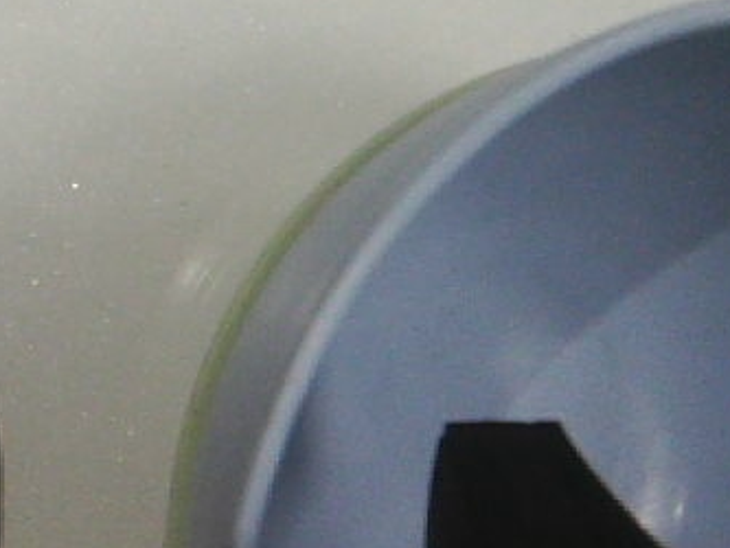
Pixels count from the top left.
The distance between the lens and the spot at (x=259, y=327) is 12.9 cm.
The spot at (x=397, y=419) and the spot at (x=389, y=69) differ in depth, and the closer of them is the spot at (x=397, y=419).
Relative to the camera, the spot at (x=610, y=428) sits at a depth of 18.7 cm.
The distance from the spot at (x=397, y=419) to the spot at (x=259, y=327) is 4.9 cm.
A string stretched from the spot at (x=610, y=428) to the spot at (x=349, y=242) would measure 8.7 cm.
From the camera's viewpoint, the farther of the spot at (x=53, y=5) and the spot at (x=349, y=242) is the spot at (x=53, y=5).
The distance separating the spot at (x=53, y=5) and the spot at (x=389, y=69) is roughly 6.2 cm.
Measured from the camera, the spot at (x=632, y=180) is 16.6 cm away.
